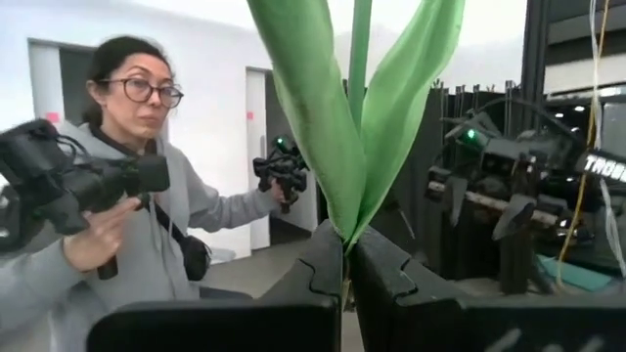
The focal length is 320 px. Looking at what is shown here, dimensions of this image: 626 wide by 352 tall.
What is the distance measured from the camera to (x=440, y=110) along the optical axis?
2646 millimetres

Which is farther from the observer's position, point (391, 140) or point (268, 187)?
point (268, 187)

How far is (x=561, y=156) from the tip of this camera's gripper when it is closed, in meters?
0.512

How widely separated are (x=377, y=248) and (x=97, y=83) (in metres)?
0.759

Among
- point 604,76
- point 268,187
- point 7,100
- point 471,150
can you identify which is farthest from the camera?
point 604,76

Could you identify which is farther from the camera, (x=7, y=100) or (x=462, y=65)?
(x=462, y=65)

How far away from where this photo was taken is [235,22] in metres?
2.993

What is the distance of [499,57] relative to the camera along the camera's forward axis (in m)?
2.915

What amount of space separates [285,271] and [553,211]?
9.675 feet

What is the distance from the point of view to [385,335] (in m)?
0.065

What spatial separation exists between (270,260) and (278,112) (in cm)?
166.1

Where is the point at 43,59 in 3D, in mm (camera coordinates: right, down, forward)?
(-1985, -839, 2250)

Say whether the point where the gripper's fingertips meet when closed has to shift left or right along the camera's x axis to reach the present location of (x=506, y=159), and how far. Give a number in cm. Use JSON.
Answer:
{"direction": "right", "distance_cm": 26.5}

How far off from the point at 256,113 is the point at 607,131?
3279 millimetres

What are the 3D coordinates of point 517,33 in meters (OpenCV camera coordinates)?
(1.804, -1.291, 2.841)

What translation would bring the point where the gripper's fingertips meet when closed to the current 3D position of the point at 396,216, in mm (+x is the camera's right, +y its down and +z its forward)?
(216, 101, 815)

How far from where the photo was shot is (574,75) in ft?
9.286

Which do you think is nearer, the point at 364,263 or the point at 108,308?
the point at 364,263

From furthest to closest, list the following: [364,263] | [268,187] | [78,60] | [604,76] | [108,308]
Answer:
[604,76] > [78,60] > [268,187] > [108,308] > [364,263]

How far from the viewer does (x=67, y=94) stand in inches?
92.60

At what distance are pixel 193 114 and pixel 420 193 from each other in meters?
2.117

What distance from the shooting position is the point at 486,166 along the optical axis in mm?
476

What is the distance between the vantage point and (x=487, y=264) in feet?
9.155

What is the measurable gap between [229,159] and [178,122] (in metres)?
0.583

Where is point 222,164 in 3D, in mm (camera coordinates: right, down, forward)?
(-942, -108, 3085)

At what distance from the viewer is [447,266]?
2.814m

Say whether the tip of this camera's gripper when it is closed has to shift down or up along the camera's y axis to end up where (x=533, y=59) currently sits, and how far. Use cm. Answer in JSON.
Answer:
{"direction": "up", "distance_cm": 26.7}
